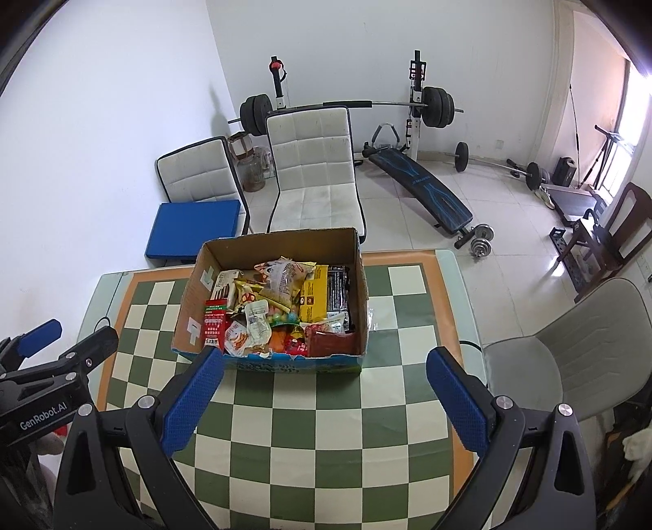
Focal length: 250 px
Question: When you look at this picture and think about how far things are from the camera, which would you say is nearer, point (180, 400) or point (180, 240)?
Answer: point (180, 400)

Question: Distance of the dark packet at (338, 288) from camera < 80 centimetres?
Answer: yes

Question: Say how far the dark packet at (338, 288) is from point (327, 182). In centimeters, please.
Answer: ~98.7 centimetres

